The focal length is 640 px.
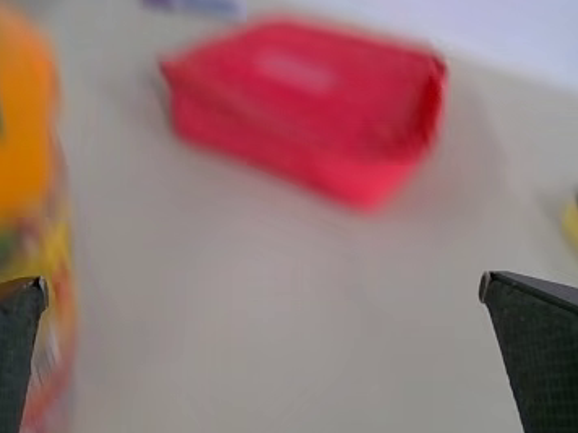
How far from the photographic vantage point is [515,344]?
98 mm

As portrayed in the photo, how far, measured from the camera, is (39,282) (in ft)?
0.330

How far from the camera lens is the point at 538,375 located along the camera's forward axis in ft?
0.297

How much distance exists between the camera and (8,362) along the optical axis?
0.277 feet

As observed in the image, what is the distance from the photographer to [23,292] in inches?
3.65

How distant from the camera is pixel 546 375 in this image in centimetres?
8.8

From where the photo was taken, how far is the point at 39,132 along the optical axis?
0.166 meters

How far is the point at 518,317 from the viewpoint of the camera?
9.7cm
